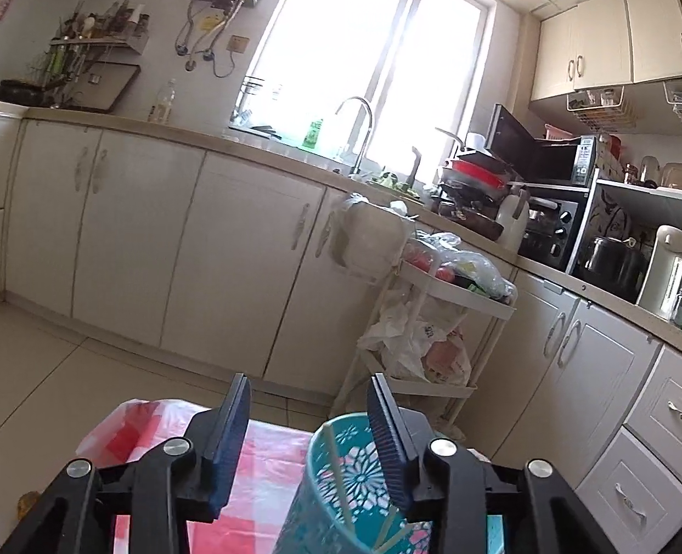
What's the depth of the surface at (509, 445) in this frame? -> 887 mm, roughly.
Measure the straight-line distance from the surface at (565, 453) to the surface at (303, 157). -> That's roughly 1479 mm.
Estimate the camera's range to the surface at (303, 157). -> Estimated at 1433 mm.
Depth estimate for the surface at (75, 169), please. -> 793 mm, roughly.
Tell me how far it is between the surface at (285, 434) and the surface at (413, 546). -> It's about 229 mm.
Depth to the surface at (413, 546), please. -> Its depth is about 193 mm.
